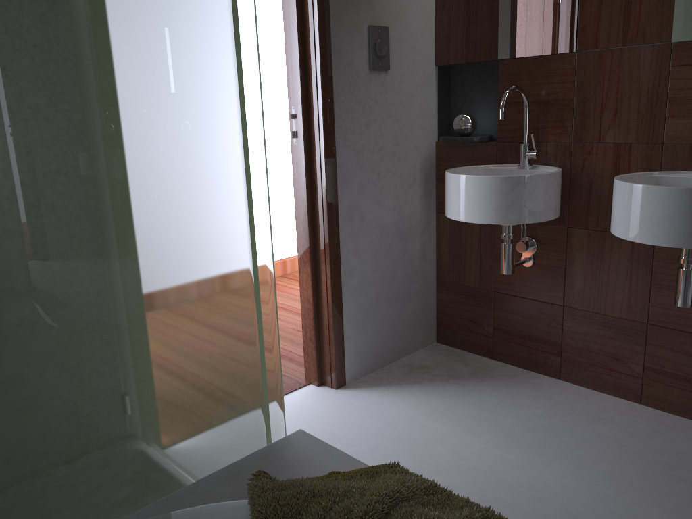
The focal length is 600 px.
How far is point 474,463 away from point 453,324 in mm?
957

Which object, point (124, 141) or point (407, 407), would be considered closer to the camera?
point (124, 141)

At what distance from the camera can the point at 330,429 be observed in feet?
7.02

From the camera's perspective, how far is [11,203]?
83cm

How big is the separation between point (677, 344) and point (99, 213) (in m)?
1.96

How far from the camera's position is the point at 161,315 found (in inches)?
40.2

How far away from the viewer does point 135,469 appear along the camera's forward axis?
103 cm

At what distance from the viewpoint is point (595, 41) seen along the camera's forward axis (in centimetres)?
208

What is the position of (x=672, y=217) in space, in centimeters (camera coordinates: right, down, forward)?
(89, -11, 163)

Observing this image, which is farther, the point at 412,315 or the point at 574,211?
the point at 412,315

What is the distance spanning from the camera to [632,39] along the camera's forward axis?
2.00 m

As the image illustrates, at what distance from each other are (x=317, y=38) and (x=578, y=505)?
1712 mm

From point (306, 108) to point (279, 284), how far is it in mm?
1899

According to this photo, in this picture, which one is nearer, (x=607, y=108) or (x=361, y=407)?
(x=607, y=108)

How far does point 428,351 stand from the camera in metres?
2.78

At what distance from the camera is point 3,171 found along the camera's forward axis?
82 centimetres

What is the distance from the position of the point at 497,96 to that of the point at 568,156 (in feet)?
1.52

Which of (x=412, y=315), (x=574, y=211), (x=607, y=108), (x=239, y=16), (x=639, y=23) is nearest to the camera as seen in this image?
(x=239, y=16)

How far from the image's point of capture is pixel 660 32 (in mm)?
1931

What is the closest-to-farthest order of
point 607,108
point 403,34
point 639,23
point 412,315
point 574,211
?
1. point 639,23
2. point 607,108
3. point 574,211
4. point 403,34
5. point 412,315

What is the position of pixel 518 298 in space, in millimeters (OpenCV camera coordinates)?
(723, 163, 2508)

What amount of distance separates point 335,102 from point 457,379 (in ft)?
4.00

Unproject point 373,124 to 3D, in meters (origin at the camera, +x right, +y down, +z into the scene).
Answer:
(0.11, -0.54, 2.37)
